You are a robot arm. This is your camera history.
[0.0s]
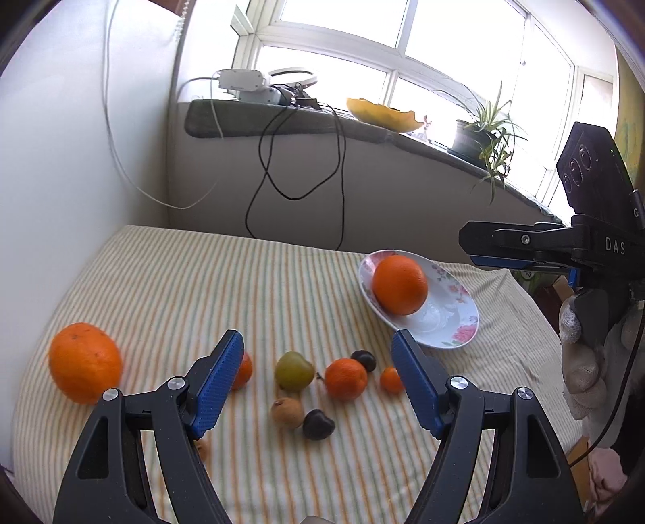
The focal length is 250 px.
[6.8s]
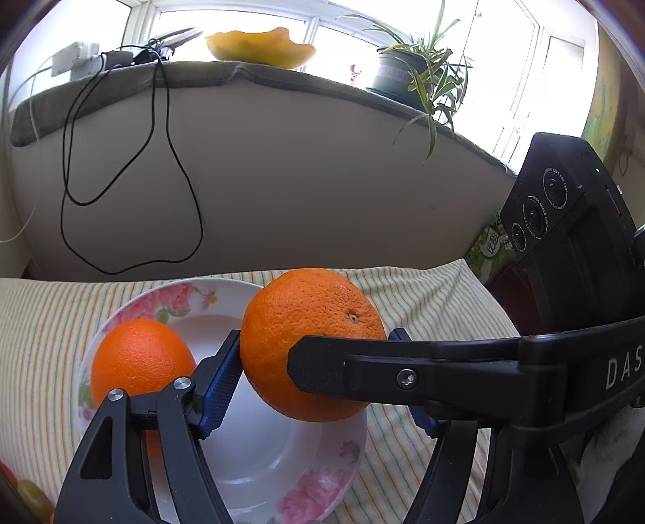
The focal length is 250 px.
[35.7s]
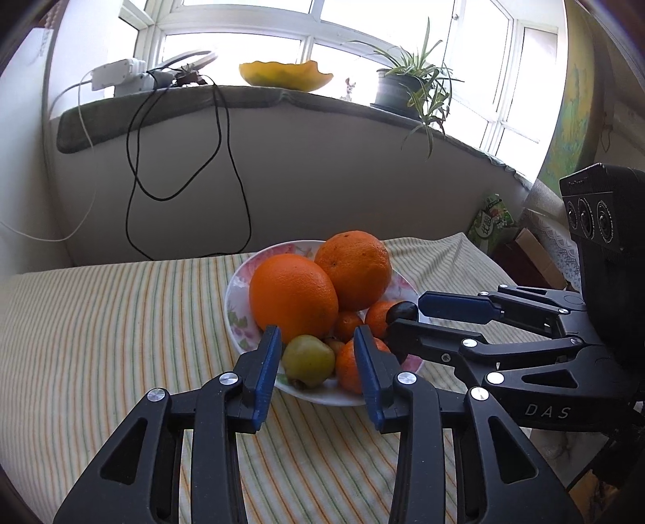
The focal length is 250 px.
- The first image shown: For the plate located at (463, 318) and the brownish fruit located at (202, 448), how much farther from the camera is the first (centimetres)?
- By about 15.3 cm.
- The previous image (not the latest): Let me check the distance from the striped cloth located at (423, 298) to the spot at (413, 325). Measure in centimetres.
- About 4.3 cm.
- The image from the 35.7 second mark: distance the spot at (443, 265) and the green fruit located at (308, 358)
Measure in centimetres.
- Straight line: 29.0 cm.
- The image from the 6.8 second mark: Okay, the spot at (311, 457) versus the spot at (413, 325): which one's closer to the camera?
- That's the spot at (311, 457).
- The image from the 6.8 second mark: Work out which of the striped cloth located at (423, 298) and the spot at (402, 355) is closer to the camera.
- The spot at (402, 355) is closer to the camera.
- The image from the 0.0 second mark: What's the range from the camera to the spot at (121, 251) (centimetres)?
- The spot at (121, 251) sits about 27.1 cm away.
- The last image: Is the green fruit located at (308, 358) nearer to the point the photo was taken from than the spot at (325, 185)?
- yes
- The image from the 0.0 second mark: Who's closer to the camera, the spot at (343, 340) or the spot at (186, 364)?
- the spot at (186, 364)
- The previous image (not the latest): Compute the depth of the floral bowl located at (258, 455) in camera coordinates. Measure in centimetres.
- The depth is 11.4 cm.
